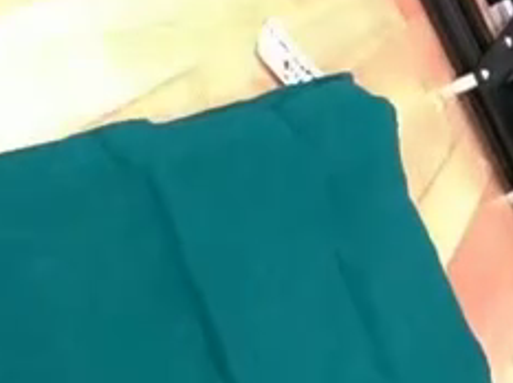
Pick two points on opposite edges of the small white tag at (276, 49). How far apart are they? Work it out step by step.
Actual size ~ 3.5 cm
Edges: (261, 31), (303, 82)
Size in the image = sqrt((303 - 261)**2 + (82 - 31)**2) = 66 px
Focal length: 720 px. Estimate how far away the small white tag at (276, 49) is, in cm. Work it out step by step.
Distance = focal length * actual size / size in the image = 720 * 3.5 / 66 = 38.2 cm
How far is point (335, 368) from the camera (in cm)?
34.6
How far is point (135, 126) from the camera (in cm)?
28.0
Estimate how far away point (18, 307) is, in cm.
22.1
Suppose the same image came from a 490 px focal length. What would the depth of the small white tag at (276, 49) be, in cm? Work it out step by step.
Distance = focal length * actual size / size in the image = 490 * 3.5 / 66 = 26.0 cm
